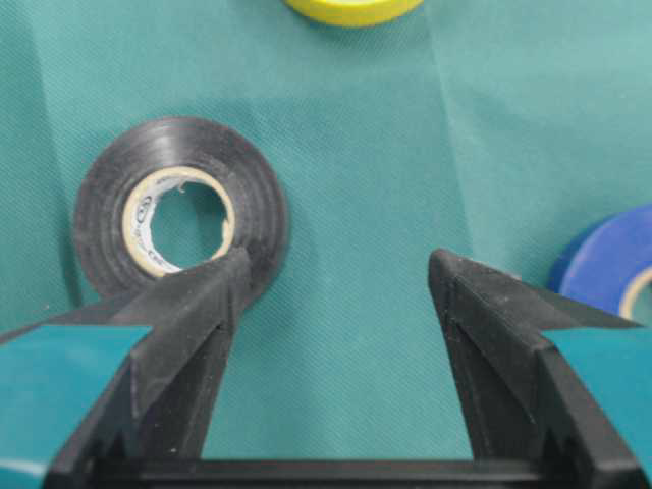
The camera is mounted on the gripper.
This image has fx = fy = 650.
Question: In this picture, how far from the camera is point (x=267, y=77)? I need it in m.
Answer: 0.232 metres

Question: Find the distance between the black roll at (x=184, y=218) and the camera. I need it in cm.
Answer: 22.9 centimetres

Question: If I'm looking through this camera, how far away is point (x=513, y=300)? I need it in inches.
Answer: 4.6 inches

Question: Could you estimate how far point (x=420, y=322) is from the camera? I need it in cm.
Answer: 22.3 centimetres

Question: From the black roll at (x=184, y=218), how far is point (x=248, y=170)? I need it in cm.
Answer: 3.4 centimetres

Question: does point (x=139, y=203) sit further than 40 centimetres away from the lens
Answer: No

